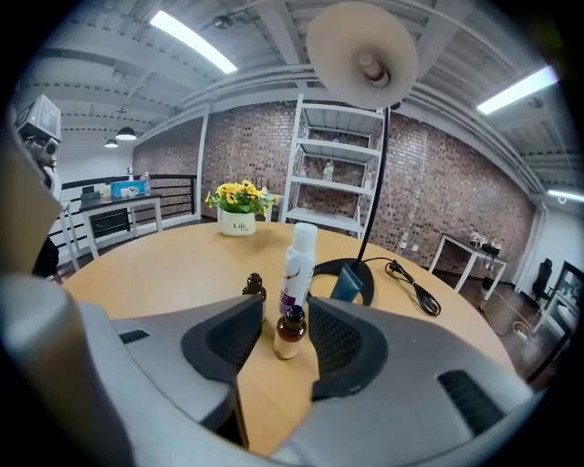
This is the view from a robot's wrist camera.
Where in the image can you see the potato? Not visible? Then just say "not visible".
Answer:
not visible
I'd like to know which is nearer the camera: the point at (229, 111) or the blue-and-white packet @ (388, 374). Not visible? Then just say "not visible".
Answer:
not visible
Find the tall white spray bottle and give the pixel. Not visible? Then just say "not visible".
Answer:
(297, 260)
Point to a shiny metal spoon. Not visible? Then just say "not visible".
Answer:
not visible
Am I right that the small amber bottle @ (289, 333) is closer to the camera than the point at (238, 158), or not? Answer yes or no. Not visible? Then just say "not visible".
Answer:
yes
